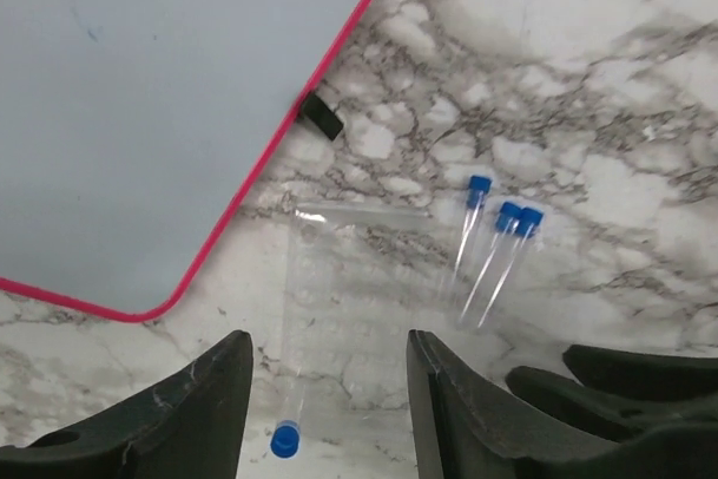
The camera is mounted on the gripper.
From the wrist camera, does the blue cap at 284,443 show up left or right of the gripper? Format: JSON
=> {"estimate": "left"}
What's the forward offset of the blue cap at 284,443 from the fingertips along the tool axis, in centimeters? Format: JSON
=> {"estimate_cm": 1.0}
